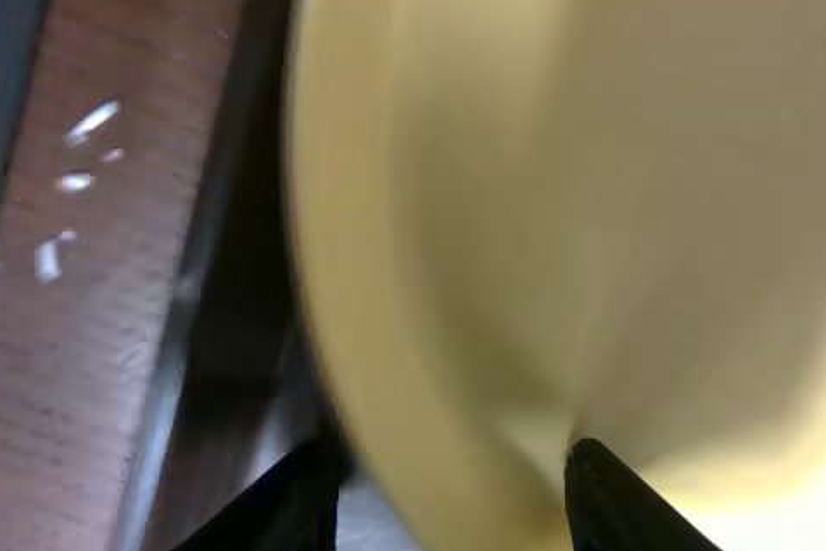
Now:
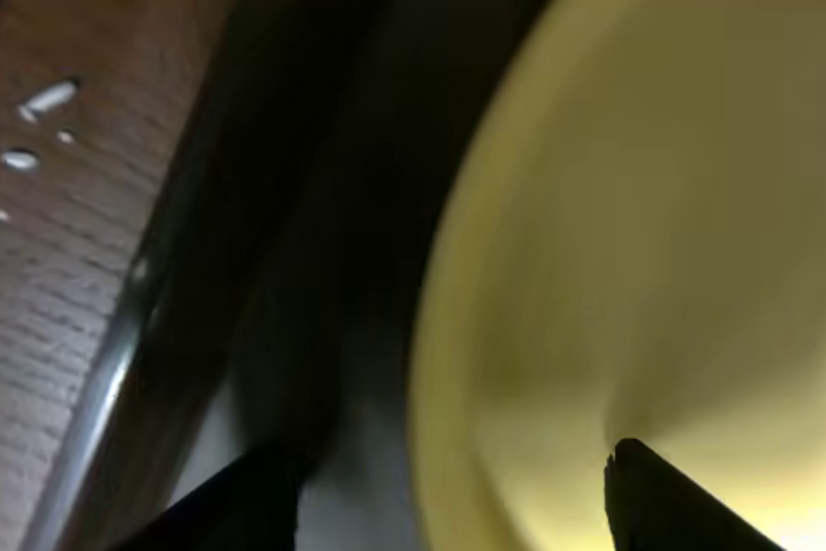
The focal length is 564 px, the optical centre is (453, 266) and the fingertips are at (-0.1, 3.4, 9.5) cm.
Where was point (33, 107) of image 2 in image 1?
[84, 128]
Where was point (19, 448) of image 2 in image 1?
[102, 455]
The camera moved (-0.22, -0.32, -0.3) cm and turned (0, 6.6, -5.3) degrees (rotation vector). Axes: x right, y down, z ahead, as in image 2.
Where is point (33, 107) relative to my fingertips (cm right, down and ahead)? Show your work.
Same point in image 1: (84, 128)
Lens distortion: small
Corrected for the turn = (84, 128) rotated by (0, -6.6, 5.3) degrees = (0, 76)
Parallax in x = 0 − 33 = -33 px
Pixels from centre = 0 − 453 = -453 px
Depth = (focal length × move right − pixels from centre × move ahead) ÷ parallax = (564 × (-0.22) − (-453) × (-0.3)) ÷ (-33) = (-124.08 − 135.9) ÷ (-33) = -259.98 ÷ (-33) = 7.9 cm
Right of the camera ≈ -6.0 cm
Down from the camera ≈ -2.3 cm
From the fingertips = (right, down, depth) − fingertips = (-6.0, -2.3, 7.9) − (-0.1, 3.4, 9.5) = (-5.9, -5.7, -1.6) cm
Between the fingers? no
